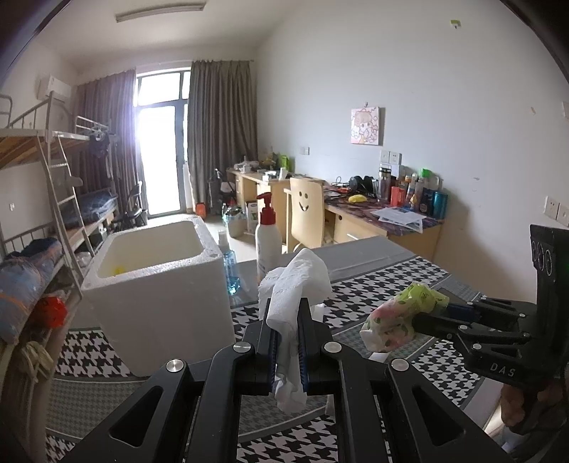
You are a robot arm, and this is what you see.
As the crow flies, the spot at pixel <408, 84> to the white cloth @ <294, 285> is 62.0 inches.
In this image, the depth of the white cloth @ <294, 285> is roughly 4.4 inches.
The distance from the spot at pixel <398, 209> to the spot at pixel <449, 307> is 42.2 inches.
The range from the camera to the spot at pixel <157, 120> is 108.6 inches.
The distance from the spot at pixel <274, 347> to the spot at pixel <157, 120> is 160.3 inches.
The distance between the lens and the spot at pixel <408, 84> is 37.6 inches.
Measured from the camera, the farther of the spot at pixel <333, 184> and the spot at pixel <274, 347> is the spot at pixel <333, 184>.
